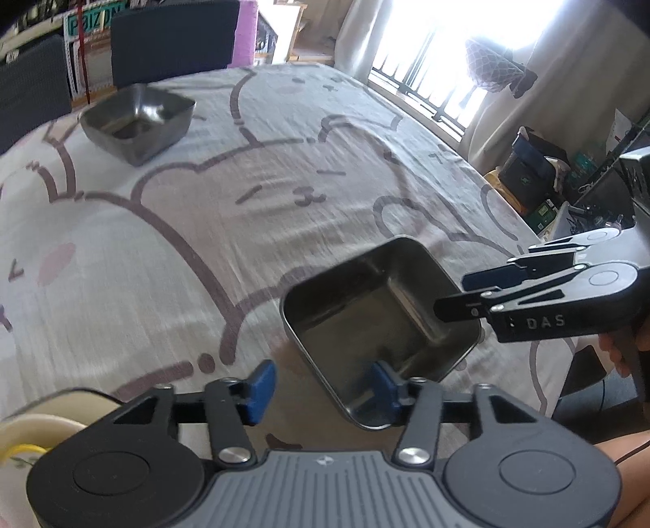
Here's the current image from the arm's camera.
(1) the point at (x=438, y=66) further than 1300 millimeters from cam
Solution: yes
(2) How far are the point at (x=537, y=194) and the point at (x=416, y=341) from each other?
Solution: They're about 1780 millimeters apart.
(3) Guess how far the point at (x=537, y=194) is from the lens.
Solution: 1392 millimeters, roughly.
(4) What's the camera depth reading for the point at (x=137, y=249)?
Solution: Somewhere near 223 millimeters.
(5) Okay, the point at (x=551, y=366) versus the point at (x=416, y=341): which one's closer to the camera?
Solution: The point at (x=416, y=341) is in front.
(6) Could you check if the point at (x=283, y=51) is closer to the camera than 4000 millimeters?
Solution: yes
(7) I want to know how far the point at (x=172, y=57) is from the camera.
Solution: Somewhere near 604 millimeters.
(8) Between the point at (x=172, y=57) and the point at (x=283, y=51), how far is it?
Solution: About 1663 millimeters apart.
